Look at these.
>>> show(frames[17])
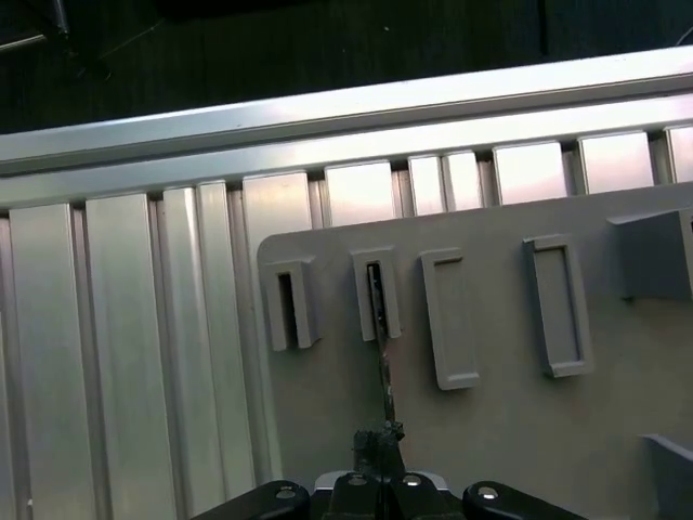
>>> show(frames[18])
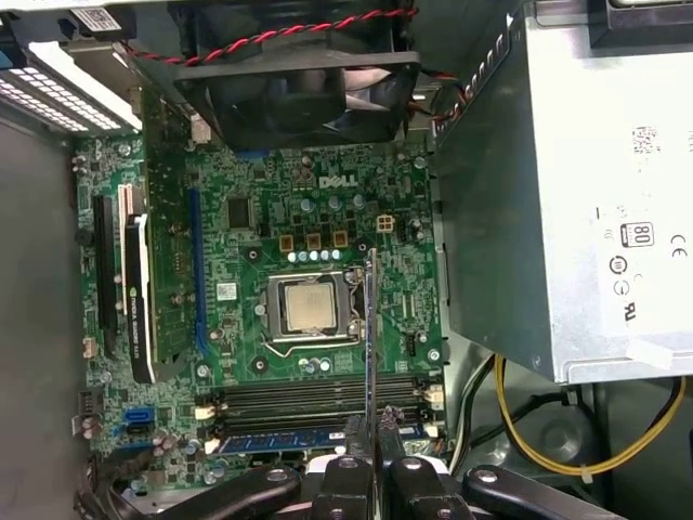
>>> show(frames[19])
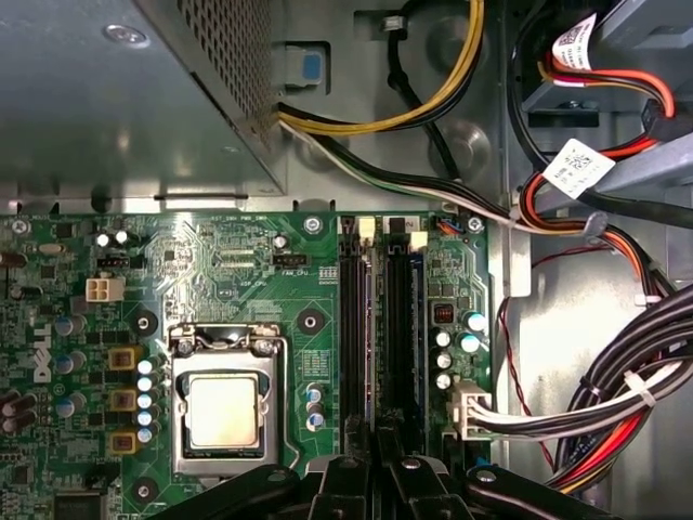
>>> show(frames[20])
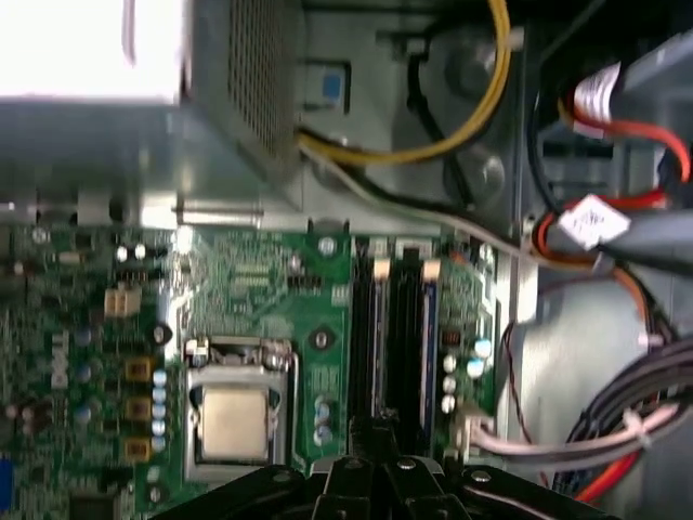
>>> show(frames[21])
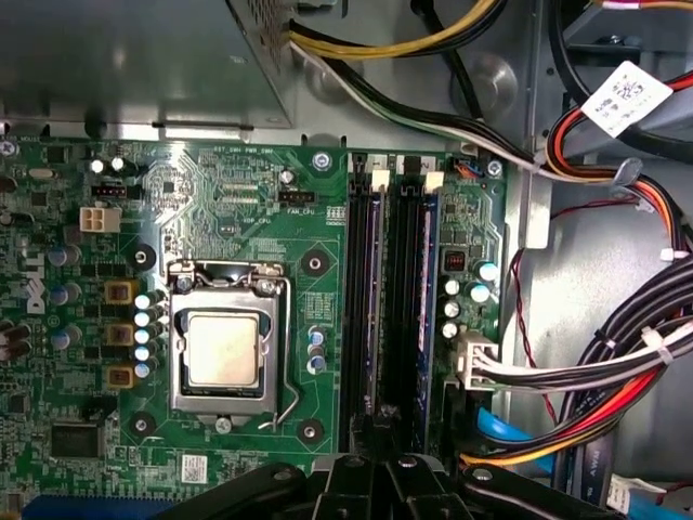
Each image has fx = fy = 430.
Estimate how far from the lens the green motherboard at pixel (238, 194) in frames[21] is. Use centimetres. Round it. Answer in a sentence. Looking through the camera, the green motherboard at pixel (238, 194) in frames[21] is about 18 centimetres away.
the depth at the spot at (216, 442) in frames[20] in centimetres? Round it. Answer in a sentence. From where the picture was taken, the spot at (216, 442) in frames[20] is about 19 centimetres away.
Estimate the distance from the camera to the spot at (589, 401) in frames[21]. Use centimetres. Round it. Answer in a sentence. Looking through the camera, the spot at (589, 401) in frames[21] is about 14 centimetres away.
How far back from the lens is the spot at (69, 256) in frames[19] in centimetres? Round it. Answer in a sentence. The scene depth at the spot at (69, 256) in frames[19] is 19 centimetres.
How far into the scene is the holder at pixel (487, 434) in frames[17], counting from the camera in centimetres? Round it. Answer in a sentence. Judging by eye, the holder at pixel (487, 434) in frames[17] is 19 centimetres from the camera.
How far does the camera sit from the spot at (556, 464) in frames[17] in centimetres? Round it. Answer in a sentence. The distance from the camera to the spot at (556, 464) in frames[17] is 19 centimetres.
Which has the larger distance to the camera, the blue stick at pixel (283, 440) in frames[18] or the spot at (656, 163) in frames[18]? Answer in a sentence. Ranking the blue stick at pixel (283, 440) in frames[18] and the spot at (656, 163) in frames[18] by depth, the farther comes out as the blue stick at pixel (283, 440) in frames[18].
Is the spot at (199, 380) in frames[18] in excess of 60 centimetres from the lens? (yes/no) no
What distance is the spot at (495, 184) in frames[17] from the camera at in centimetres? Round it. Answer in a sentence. The camera sees the spot at (495, 184) in frames[17] at a depth of 20 centimetres.
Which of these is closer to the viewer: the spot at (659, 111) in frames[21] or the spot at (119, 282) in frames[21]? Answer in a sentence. Looking at the spot at (659, 111) in frames[21] and the spot at (119, 282) in frames[21], the camera sits closer to the spot at (659, 111) in frames[21].
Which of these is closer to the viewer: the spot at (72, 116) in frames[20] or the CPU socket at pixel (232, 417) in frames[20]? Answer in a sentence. Of the spot at (72, 116) in frames[20] and the CPU socket at pixel (232, 417) in frames[20], the one in front from the camera's view is the spot at (72, 116) in frames[20].
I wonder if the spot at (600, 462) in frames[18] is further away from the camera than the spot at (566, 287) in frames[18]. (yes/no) yes
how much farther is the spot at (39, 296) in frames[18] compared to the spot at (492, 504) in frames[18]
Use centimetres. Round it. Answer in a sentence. Compared with the spot at (492, 504) in frames[18], the spot at (39, 296) in frames[18] is farther from the lens by 17 centimetres.
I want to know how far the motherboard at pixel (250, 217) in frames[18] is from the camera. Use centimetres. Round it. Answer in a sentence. The distance from the camera to the motherboard at pixel (250, 217) in frames[18] is 30 centimetres.
